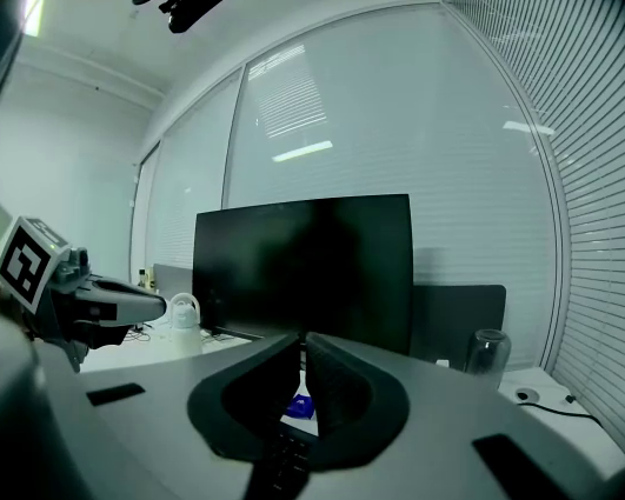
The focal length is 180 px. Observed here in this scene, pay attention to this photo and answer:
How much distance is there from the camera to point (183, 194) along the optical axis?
102.4cm

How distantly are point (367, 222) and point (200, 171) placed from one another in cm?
107.6

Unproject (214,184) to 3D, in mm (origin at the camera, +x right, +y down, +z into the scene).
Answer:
(-525, -356, 849)

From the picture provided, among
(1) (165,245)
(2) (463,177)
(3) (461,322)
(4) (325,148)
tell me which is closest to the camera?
(3) (461,322)

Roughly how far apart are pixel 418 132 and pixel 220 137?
101.6cm

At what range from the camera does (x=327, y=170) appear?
577mm

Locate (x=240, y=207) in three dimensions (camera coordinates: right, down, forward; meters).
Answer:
(-0.201, -0.119, 0.469)

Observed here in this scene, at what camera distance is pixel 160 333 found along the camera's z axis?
546 millimetres

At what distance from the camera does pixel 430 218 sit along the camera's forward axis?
444mm

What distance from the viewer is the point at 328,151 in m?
0.576

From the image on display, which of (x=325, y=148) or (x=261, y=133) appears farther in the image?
(x=261, y=133)

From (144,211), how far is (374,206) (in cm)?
230.7

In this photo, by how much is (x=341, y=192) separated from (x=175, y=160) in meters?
1.479

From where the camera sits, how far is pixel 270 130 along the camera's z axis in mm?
704

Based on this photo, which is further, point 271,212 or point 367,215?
point 271,212

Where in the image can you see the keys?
[276, 471]

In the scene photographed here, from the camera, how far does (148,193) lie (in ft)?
4.709

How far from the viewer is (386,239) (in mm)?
368
